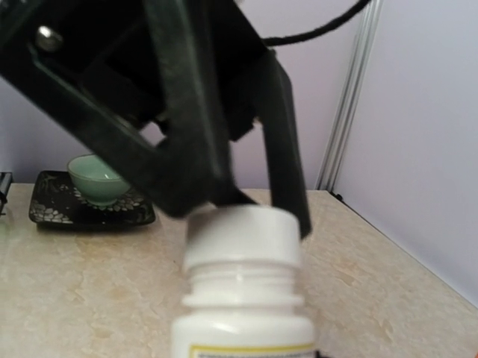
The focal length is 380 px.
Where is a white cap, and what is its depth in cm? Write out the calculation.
Pixel: (244, 233)
Endpoints: (187, 238), (299, 235)
Size in the image = sqrt((299 - 187)**2 + (238 - 235)**2) = 112 px
Actual size ~ 2.6 cm
Distance from the camera = focal length * actual size / size in the image = 380 * 2.6 / 112 = 8.8 cm
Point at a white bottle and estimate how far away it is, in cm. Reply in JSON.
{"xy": [243, 257], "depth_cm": 7.9}
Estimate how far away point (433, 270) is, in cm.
67.5
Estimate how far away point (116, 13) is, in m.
0.095
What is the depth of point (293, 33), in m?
0.789
